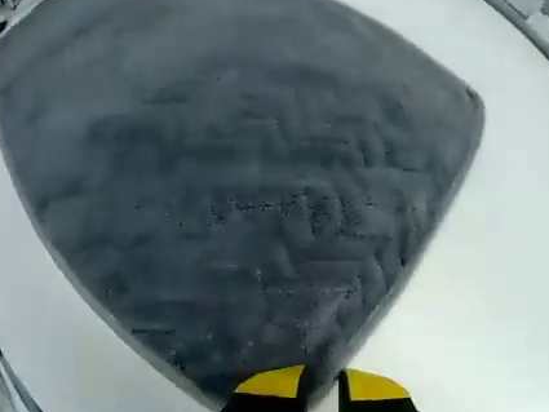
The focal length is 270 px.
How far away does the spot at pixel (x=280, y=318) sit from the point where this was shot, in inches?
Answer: 4.5 inches
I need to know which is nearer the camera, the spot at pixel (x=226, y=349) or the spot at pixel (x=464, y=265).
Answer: the spot at pixel (x=226, y=349)
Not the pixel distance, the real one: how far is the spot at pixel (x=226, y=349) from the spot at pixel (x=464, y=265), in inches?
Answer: 5.7 inches
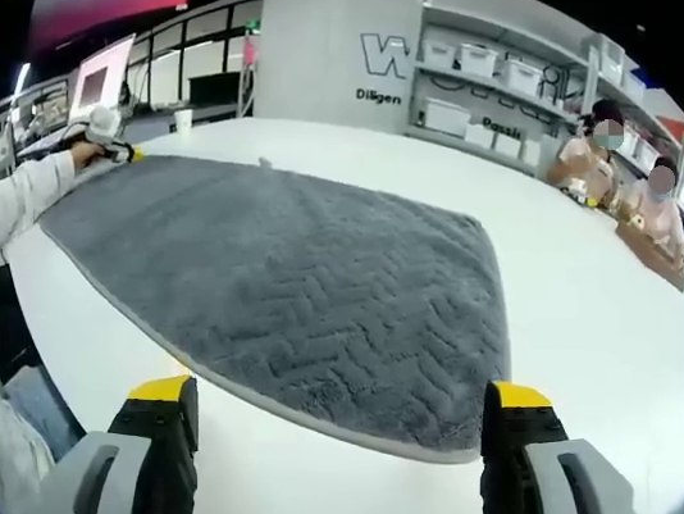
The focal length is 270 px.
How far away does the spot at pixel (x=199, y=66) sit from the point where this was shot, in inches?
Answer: 122.1 inches
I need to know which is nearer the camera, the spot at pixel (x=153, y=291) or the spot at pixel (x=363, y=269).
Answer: the spot at pixel (x=153, y=291)
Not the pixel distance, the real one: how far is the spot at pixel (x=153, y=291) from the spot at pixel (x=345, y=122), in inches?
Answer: 113.3 inches
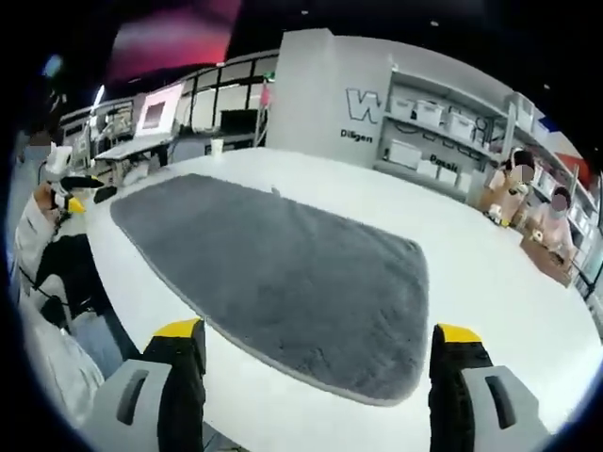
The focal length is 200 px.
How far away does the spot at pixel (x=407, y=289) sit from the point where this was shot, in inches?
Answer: 10.0 inches
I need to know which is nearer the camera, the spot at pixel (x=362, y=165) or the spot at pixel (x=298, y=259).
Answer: the spot at pixel (x=298, y=259)
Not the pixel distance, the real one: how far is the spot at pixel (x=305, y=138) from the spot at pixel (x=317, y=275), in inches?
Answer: 115.6 inches
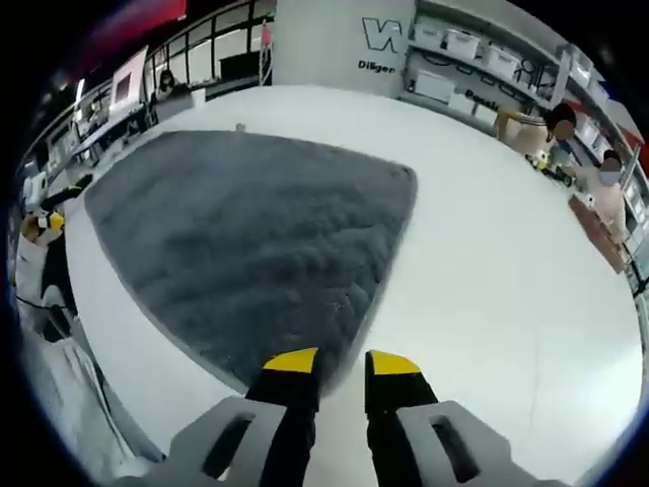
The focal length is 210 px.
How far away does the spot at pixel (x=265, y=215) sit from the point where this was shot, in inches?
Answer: 7.8 inches
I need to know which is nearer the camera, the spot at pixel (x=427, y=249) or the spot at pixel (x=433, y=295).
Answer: the spot at pixel (x=433, y=295)
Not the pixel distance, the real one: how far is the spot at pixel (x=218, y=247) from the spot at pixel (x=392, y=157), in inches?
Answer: 11.3 inches
